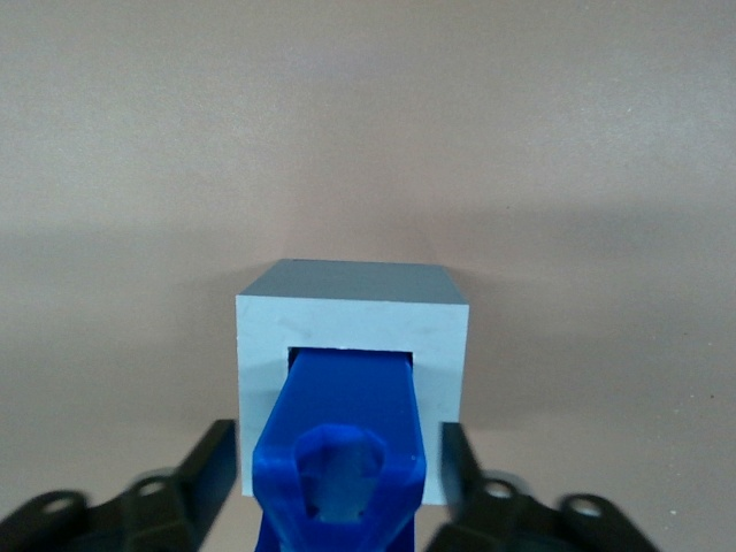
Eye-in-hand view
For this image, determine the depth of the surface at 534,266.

Its depth is about 0.248 m.

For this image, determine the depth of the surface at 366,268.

Its depth is about 0.233 m.

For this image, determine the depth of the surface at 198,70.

Its depth is about 0.226 m.

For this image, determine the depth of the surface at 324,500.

Its depth is about 0.117 m.

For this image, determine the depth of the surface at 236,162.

Its depth is about 0.236 m.

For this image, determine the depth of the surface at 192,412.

Its depth is about 0.268 m.

